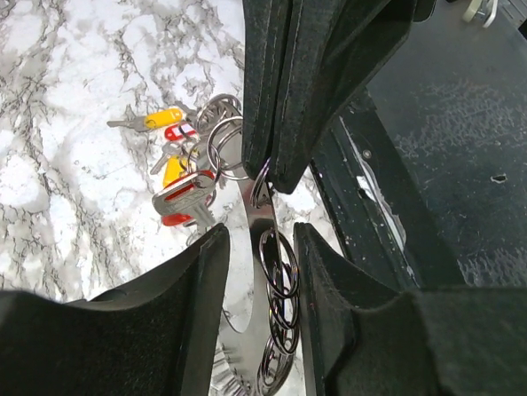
Because of the yellow-tagged key near (x=160, y=120), which side of the frame is the risky lane, right or left?
Answer: Left.
Which edge of the yellow-tagged key near (x=160, y=120), right or left as the camera sees it, should a person grab to hold it at the end farthest from the gripper?
Answer: Left.
